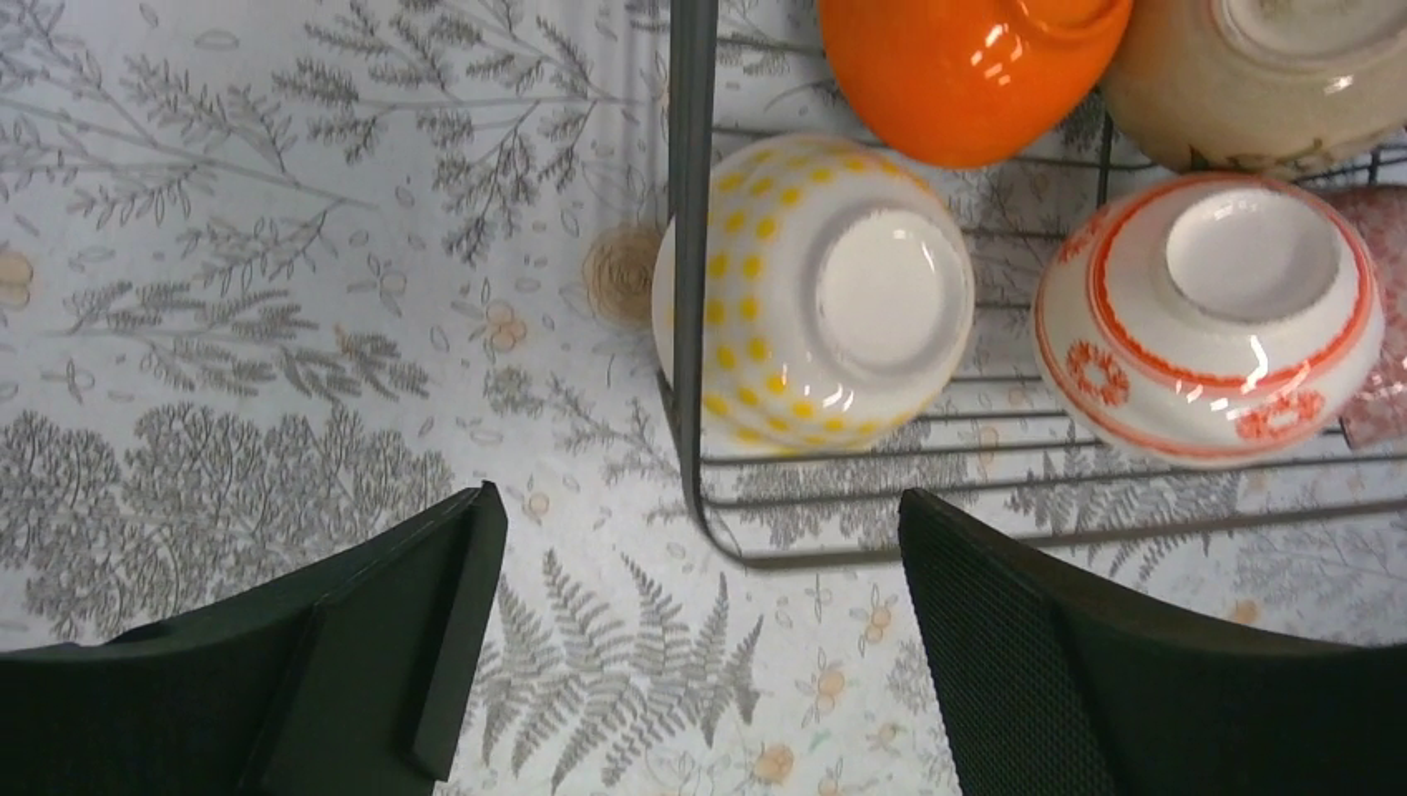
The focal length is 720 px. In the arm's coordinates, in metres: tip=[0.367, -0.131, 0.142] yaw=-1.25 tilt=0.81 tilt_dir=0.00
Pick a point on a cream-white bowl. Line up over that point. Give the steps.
Cream-white bowl: at (1208, 310)
Where the gripper would land: (590, 416)
Offset right in the picture ≈ 0.175 m
Offset up in the picture ≈ 0.040 m
Picture right, in the arm's axes = (cos(yaw), sin(yaw)) = (cos(-1.25), sin(-1.25)) = (0.315, -0.949)
Picture up, in the arm's axes = (-sin(yaw), cos(yaw)) = (0.949, 0.315)
Move = offset right · picture right + offset up · picture up = 0.175 · (0.315, -0.949) + 0.040 · (0.949, 0.315) = (0.093, -0.153) m
Target = tip + move = (0.367, -0.131) + (0.093, -0.153) = (0.460, -0.284) m
Distance to move = √(0.093² + (-0.153)²) = 0.179 m
Lined up already (within 0.02 m)? 0.179 ≥ 0.02, so no
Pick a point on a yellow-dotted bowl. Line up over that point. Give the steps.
Yellow-dotted bowl: at (837, 291)
Where the gripper would land: (590, 416)
Offset right in the picture ≈ 0.061 m
Offset up in the picture ≈ 0.045 m
Picture right, in the arm's axes = (cos(yaw), sin(yaw)) = (cos(-1.25), sin(-1.25)) = (0.315, -0.949)
Picture up, in the arm's axes = (-sin(yaw), cos(yaw)) = (0.949, 0.315)
Move = offset right · picture right + offset up · picture up = 0.061 · (0.315, -0.949) + 0.045 · (0.949, 0.315) = (0.062, -0.044) m
Target = tip + move = (0.367, -0.131) + (0.062, -0.044) = (0.429, -0.175) m
Distance to move = √(0.062² + (-0.044)²) = 0.076 m
Lined up already (within 0.02 m)? 0.076 ≥ 0.02, so no
